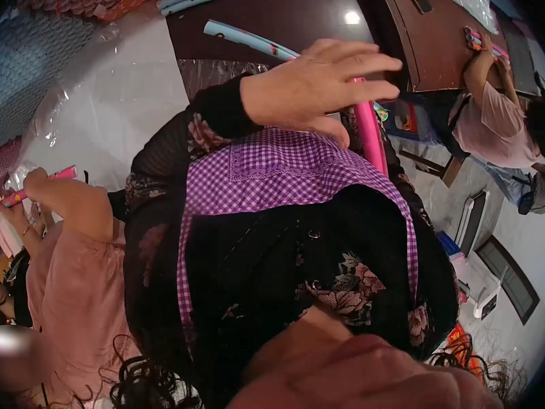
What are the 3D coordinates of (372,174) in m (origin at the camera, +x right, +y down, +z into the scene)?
(0.108, -0.032, 0.206)

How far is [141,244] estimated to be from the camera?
19.6cm

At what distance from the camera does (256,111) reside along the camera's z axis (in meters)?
0.181

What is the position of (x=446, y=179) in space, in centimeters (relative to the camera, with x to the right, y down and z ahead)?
(119.0, -16.8, 104.5)

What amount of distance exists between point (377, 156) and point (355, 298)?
196 mm

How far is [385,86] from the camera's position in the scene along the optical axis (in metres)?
0.156

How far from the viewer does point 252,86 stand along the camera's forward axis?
6.88 inches

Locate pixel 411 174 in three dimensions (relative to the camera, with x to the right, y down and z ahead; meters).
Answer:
(1.200, -0.252, 1.497)

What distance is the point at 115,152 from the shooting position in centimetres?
50.9

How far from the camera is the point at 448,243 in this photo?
1.842 metres

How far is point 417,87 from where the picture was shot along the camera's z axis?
40.4 cm

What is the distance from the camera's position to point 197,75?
0.427 meters

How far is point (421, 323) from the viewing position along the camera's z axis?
0.109m

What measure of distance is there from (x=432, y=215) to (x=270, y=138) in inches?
91.42
